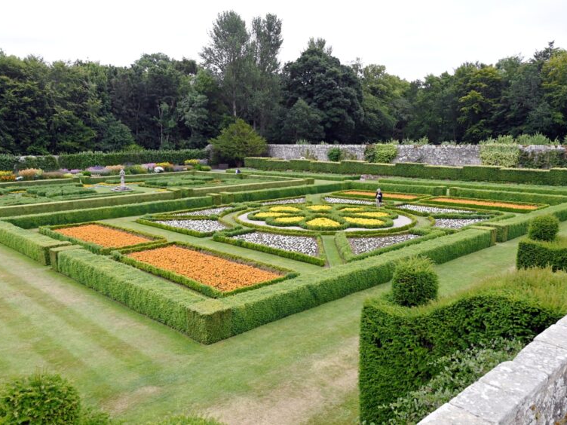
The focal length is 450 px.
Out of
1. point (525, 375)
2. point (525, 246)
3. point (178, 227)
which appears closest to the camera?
point (525, 375)

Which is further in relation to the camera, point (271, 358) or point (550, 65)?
point (550, 65)

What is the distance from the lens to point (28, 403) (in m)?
3.14

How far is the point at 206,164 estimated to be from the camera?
4823cm

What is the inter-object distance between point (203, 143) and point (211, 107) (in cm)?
477

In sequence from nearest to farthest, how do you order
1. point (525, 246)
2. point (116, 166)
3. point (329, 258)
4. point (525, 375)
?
1. point (525, 375)
2. point (525, 246)
3. point (329, 258)
4. point (116, 166)

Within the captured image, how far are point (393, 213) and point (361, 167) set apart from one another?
18.2 m

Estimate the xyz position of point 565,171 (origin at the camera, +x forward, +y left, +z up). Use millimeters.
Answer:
(25897, -16701, 2434)

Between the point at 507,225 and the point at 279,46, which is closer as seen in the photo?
the point at 507,225

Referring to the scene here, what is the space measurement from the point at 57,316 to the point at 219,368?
4.02m

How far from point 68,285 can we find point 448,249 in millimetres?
9599

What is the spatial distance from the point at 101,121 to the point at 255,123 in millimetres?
17467

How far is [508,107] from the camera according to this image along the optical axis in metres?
50.1

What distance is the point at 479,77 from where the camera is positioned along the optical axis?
170 ft

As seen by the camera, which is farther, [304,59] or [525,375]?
[304,59]

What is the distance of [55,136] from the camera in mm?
48415

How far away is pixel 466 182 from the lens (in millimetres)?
29277

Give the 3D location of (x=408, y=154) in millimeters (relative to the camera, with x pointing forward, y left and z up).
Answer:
(38790, -10837, 5072)

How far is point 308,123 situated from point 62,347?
4565 centimetres

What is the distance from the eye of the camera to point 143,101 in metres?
59.0

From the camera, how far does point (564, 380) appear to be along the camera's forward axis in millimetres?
3515

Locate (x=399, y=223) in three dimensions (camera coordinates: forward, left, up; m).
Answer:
(17.15, -4.47, -0.42)

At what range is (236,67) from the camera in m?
53.0
